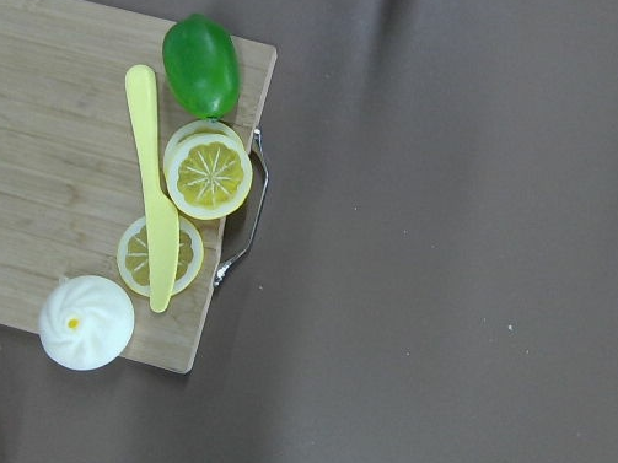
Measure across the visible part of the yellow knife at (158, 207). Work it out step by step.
Real size ≈ 17.1 cm
Edge pixels: (142, 66), (169, 304)
Size in pixels = √((169 − 142)² + (304 − 66)²) = 240 px
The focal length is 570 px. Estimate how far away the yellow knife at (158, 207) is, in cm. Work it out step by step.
Distance from the camera = focal length × real size / size in pixels = 570 × 17.1 / 240 = 40.6 cm
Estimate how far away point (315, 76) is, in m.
0.433
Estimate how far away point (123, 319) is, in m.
0.368
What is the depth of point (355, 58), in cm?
43.6
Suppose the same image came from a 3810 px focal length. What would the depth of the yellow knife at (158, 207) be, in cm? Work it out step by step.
Distance from the camera = focal length × real size / size in pixels = 3810 × 17.1 / 240 = 271.5 cm
